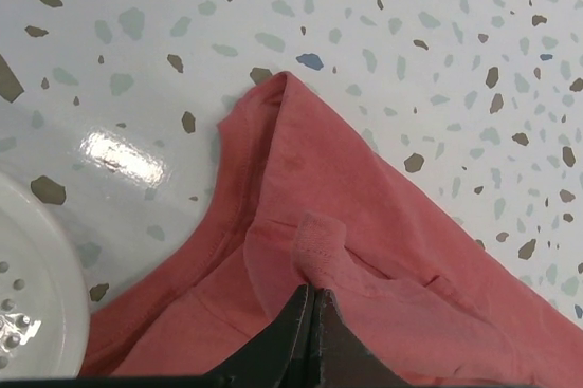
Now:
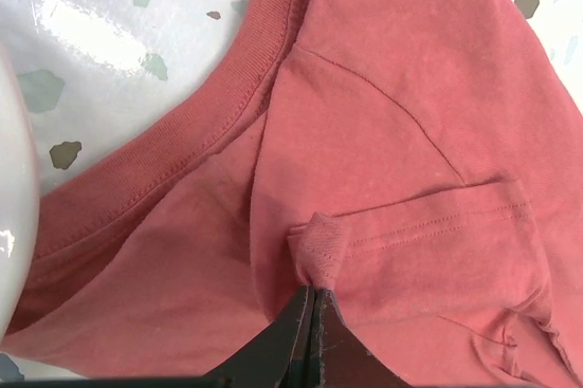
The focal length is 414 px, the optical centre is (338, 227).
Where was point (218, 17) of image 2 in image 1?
[196, 199]
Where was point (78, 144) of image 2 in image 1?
[107, 285]
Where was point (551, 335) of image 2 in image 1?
out of view
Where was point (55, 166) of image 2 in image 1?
[92, 300]
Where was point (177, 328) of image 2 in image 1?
out of view
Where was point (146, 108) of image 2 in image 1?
[150, 259]
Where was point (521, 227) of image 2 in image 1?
[432, 320]
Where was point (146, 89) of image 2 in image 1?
[150, 247]
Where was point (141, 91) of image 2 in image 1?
[147, 249]
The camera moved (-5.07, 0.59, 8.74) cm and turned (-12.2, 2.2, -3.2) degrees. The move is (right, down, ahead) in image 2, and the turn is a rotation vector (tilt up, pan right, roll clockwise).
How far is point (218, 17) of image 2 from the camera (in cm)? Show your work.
Same point in image 1: (196, 199)
Lens distortion: small
Without the rotation = (196, 199) rotated by (12.2, -2.2, 3.2) degrees = (176, 98)
Disparity in y = 98 − 17 = 81 px
Pixels from centre = 98 − 227 = -129 px
Depth = (focal length × move down − pixels from centre × move ahead) / disparity = (414 × 0.59 − (-129) × 8.74) / 81 = (244.26 − (-1127.46)) / 81 = 1371.72 / 81 = 16.9 cm
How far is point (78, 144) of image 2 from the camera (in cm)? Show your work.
Same point in image 1: (107, 285)
Lens distortion: small
Without the rotation = (107, 285) rotated by (12.2, -2.2, 3.2) degrees = (86, 183)
Disparity in y = 183 − 144 = 39 px
Pixels from centre = 183 − 227 = -44 px
Depth = (focal length × move down − pixels from centre × move ahead) / disparity = (414 × 0.59 − (-44) × 8.74) / 39 = (244.26 − (-384.56)) / 39 = 628.82 / 39 = 16.1 cm
